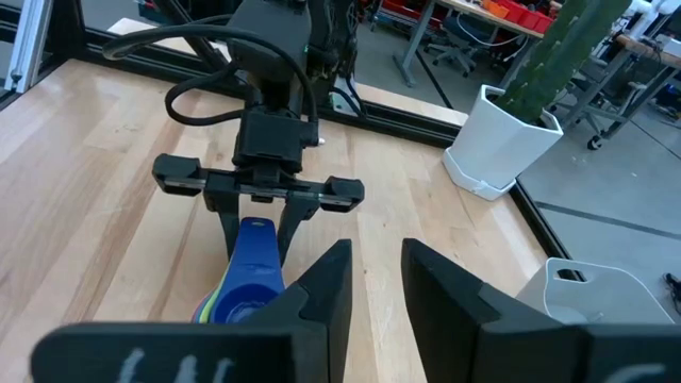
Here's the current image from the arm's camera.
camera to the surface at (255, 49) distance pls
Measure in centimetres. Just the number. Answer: 24.0
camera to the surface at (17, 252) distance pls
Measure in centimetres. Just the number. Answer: 27.6
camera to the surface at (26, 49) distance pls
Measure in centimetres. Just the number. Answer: 41.0
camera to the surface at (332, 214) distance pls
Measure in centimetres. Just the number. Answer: 42.1
